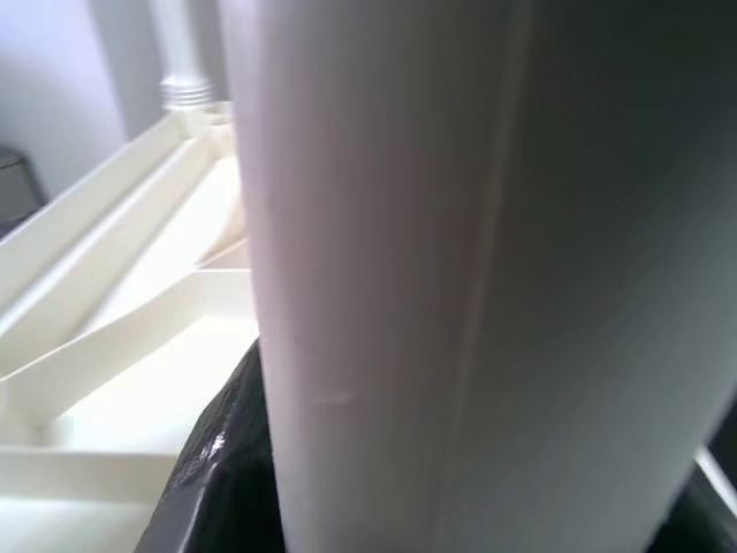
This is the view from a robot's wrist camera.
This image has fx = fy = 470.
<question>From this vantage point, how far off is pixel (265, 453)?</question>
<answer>around 2.4 inches</answer>
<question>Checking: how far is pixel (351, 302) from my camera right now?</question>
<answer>around 2.0 inches</answer>
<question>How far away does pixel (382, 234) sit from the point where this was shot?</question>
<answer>around 1.9 inches</answer>
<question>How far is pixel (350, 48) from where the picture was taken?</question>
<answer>around 1.7 inches</answer>
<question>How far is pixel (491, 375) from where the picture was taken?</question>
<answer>around 2.1 inches</answer>
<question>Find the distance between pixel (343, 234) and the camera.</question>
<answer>around 1.9 inches</answer>
